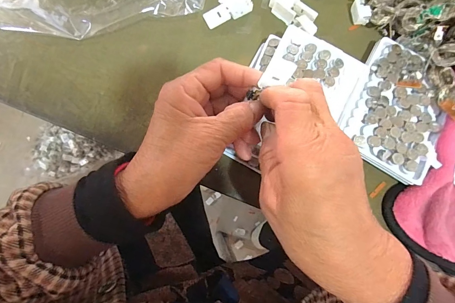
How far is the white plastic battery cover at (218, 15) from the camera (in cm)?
32.3
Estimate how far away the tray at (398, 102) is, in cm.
29.0
